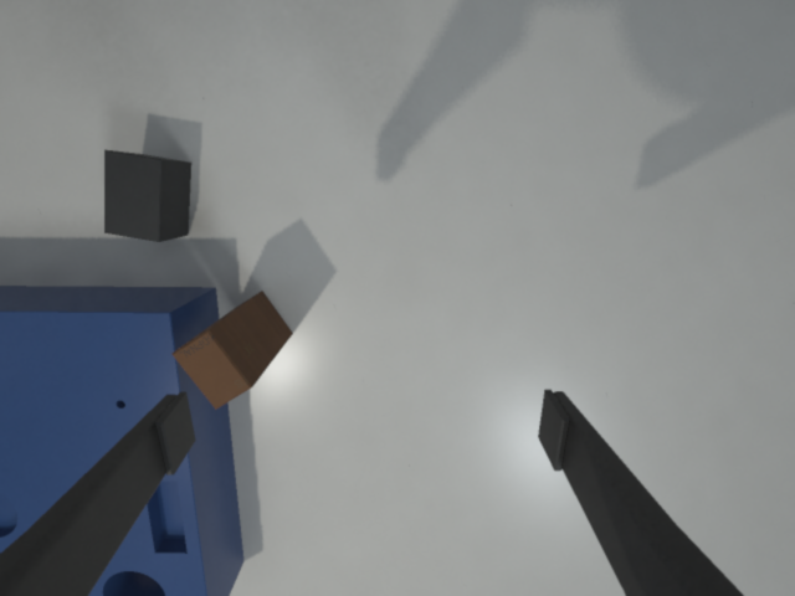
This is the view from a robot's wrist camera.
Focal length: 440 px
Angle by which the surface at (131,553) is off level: 0°
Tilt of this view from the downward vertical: 14°
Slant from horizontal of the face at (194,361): 0°
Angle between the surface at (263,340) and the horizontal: 90°
